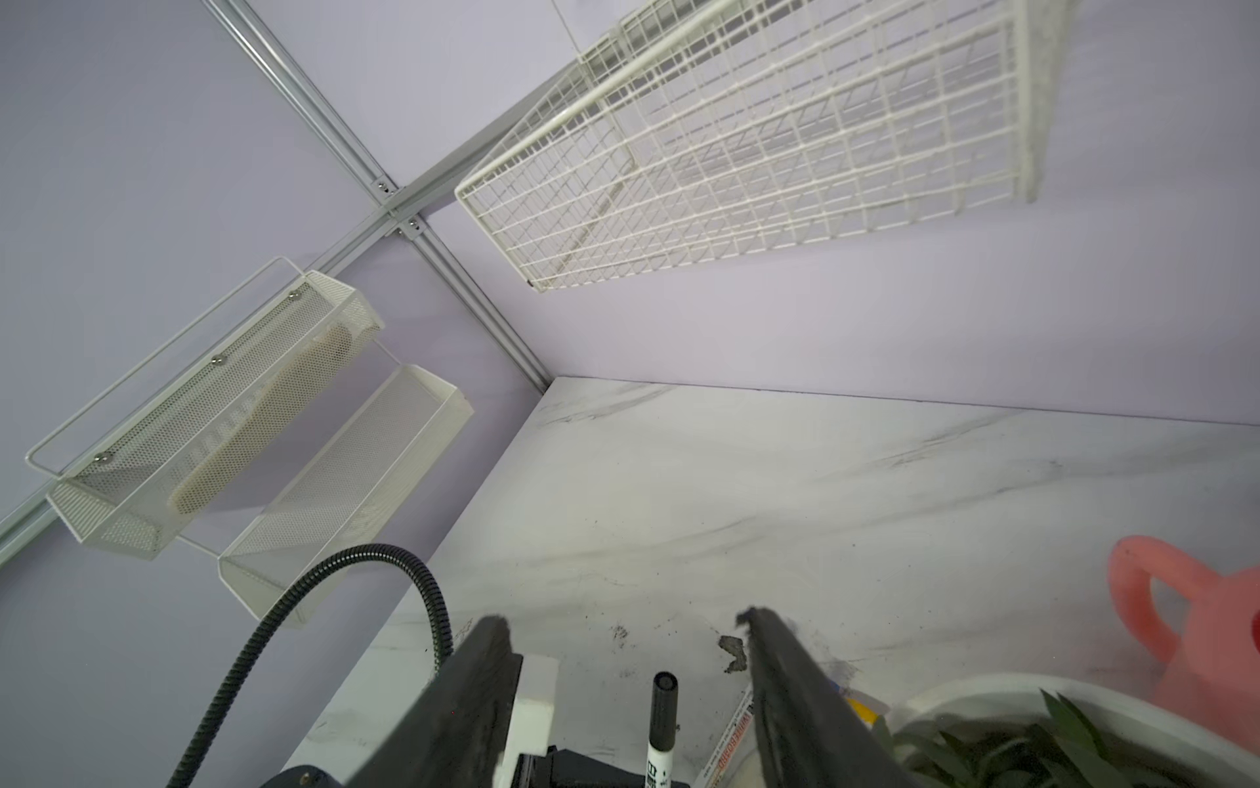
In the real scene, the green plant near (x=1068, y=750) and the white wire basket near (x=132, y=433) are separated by 31.3 inches, point to point.
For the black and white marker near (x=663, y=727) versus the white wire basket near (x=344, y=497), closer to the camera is the black and white marker.
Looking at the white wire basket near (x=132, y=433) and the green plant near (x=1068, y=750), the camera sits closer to the green plant.
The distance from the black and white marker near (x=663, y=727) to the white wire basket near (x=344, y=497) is 22.6 inches.
